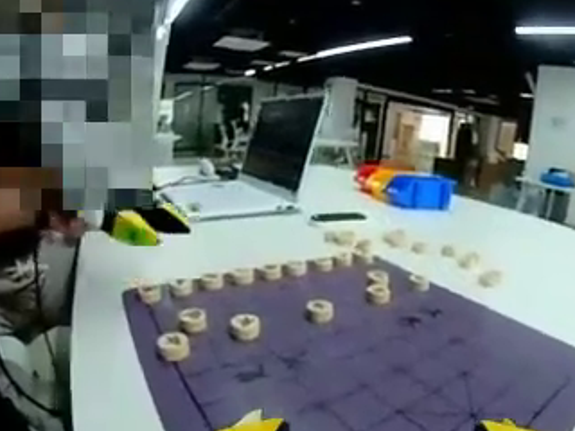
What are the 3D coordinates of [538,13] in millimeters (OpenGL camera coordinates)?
(2433, 2238, -2912)

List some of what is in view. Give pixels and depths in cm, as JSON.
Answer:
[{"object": "mat", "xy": [390, 390], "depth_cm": 25.5}, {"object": "laptop", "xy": [256, 164], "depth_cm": 102.7}]

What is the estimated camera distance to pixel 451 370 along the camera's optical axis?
27.5 cm

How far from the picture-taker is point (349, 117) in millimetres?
5569

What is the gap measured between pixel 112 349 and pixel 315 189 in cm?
93.5

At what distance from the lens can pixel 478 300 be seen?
0.411m

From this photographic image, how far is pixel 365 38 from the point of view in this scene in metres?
5.055

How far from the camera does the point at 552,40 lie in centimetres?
357.2

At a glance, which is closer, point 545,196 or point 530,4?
point 530,4

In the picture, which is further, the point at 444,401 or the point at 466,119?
the point at 466,119

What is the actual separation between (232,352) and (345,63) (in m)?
5.813

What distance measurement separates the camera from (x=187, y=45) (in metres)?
5.651

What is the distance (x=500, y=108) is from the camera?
493.7cm

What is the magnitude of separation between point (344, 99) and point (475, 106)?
2.004 metres

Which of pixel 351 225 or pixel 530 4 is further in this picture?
pixel 530 4

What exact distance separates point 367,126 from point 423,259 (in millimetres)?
5274

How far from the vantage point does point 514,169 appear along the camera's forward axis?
4.665 metres

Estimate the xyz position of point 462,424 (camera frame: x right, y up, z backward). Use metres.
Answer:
(0.114, -0.145, -0.211)
